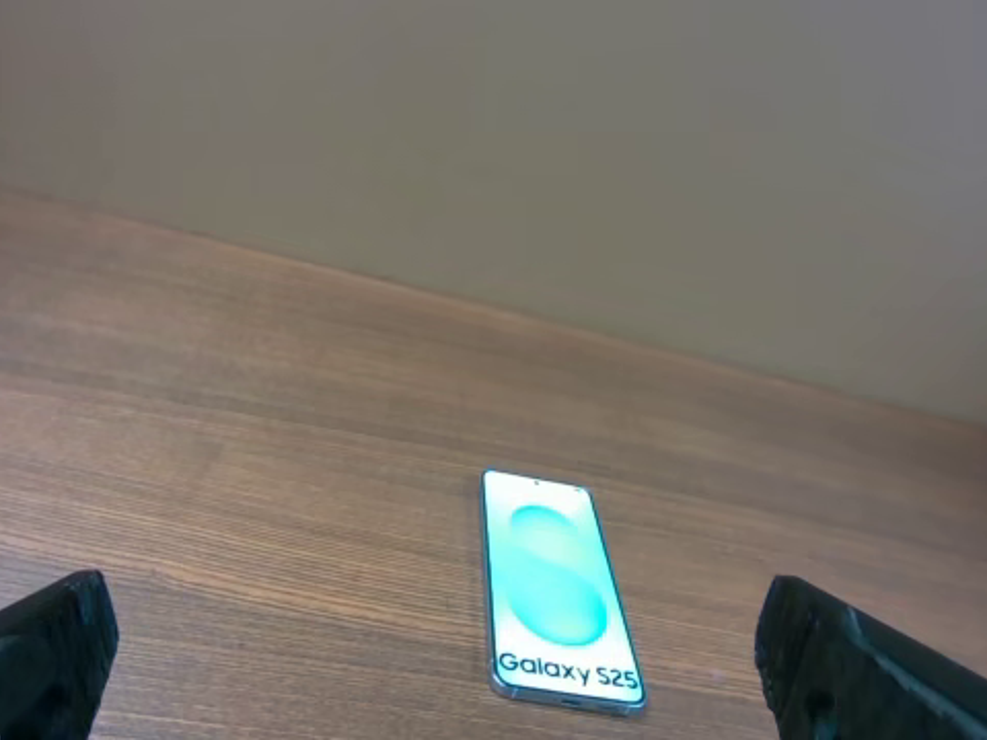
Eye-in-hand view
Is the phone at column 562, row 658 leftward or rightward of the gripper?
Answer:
Right
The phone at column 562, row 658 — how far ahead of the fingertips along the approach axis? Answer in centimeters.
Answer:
Approx. 14.2 centimeters
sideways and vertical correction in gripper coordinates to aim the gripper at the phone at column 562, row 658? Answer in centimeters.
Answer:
Right 5.2 centimeters, then down 17.7 centimeters
